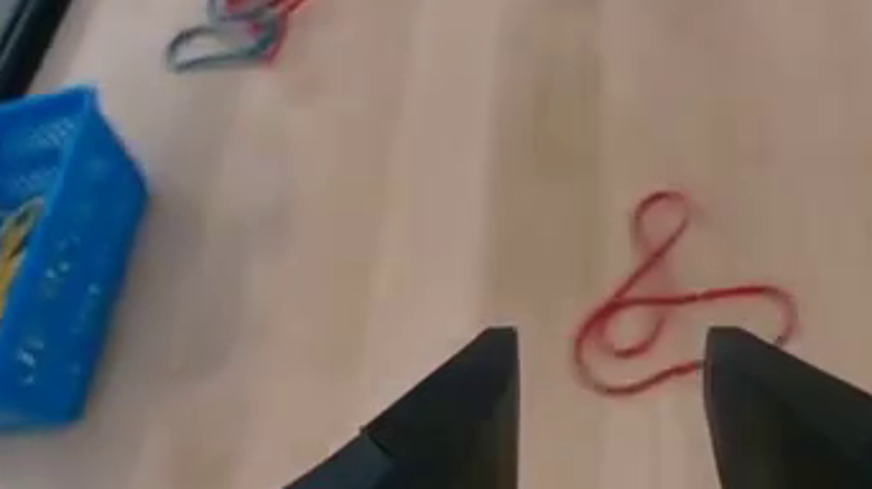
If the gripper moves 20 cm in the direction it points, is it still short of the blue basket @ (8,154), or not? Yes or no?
Yes.
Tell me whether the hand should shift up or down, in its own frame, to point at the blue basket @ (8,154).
Down.
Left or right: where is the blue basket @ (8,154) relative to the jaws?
Left.
